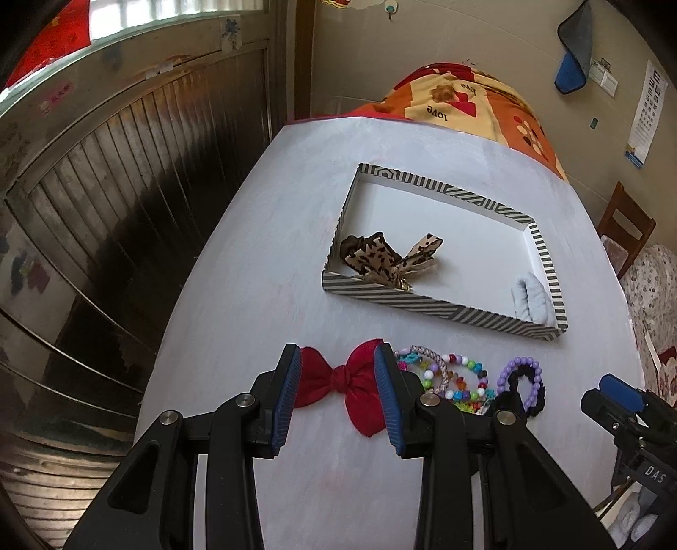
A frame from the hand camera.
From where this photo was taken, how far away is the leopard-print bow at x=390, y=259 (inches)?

About 9.9 in from the camera.

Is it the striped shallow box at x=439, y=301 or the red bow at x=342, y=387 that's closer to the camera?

The red bow, I think.

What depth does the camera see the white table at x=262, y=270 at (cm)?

About 29.4 cm from the camera.

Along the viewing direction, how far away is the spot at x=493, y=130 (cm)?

I'd say 45.7 cm.

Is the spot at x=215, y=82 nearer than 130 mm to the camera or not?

No

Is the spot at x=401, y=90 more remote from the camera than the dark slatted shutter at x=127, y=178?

Yes

